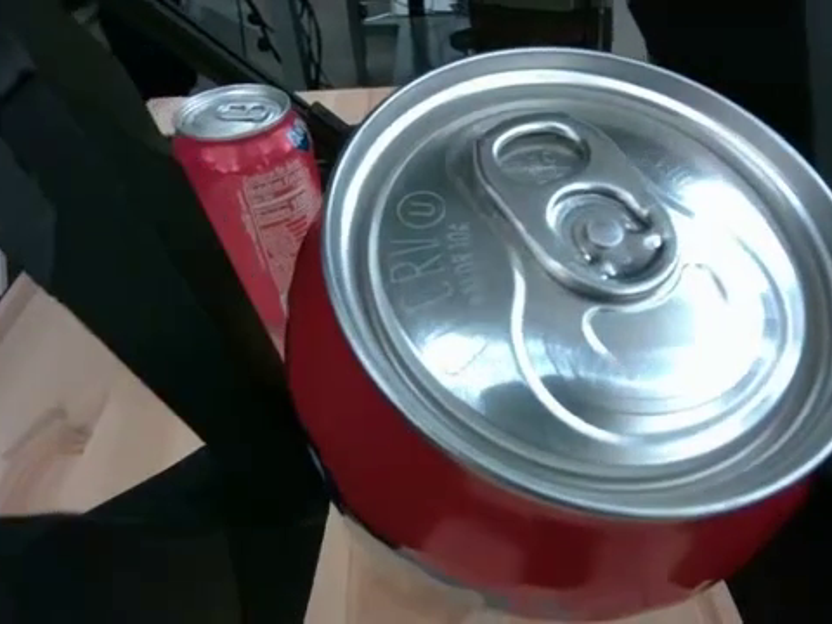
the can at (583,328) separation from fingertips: 5.6 cm.
